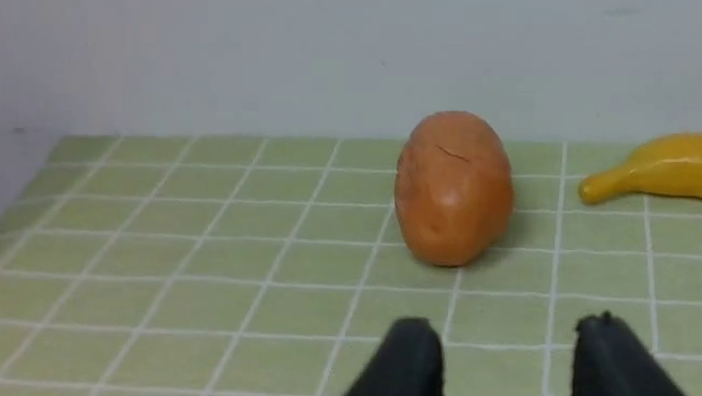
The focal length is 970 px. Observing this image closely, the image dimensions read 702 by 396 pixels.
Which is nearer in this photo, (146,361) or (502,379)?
(502,379)

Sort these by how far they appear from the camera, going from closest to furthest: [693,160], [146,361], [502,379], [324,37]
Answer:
[502,379]
[146,361]
[693,160]
[324,37]

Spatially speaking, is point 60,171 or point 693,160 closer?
point 693,160

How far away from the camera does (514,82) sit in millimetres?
581

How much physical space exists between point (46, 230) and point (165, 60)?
0.432 ft

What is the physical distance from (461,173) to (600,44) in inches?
5.92

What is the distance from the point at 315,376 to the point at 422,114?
0.755 ft

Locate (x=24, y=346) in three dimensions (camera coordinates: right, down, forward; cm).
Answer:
(-14.5, 6.6, 46.8)

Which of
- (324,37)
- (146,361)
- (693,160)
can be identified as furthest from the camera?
(324,37)

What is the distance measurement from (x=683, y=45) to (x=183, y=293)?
310 mm

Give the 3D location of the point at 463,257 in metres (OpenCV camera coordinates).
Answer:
(0.055, 0.029, 0.470)

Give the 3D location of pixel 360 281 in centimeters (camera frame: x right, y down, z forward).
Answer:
(0.5, 4.1, 48.2)

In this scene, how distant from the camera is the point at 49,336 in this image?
47.2cm

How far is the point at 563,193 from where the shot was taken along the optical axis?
1.760 feet

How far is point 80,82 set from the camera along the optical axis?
2.121ft

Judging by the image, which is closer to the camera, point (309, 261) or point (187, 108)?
point (309, 261)

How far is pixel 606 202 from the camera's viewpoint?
522mm

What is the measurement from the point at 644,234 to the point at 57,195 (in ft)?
1.105

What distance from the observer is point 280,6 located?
588mm

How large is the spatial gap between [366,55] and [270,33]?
0.059m

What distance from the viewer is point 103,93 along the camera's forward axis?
64.7 centimetres

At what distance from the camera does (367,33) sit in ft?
1.920

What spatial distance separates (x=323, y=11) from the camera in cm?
58.4
